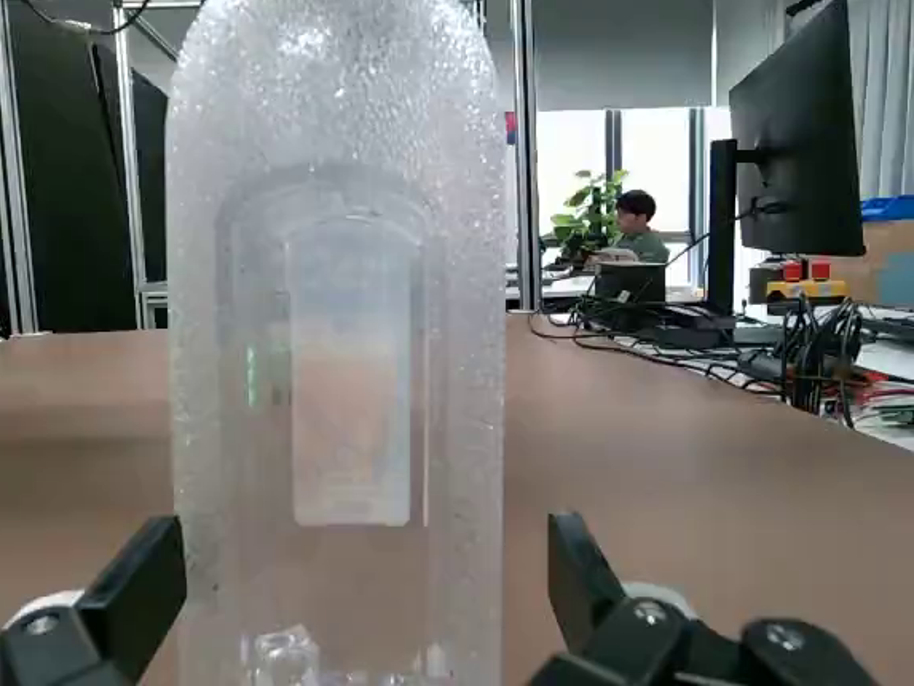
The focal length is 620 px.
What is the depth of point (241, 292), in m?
0.140
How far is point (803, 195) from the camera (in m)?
0.862
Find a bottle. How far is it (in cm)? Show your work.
Position in the image: (334, 160)
Edge pixels: (171, 303), (503, 303)
Span in pixels = 503 - 171 = 332 px
Physical span ≈ 7.6 cm
Distance from the camera = focal length × physical span / span in pixels = 620 × 7.6 / 332 = 14.2 cm
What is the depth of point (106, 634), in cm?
10.4
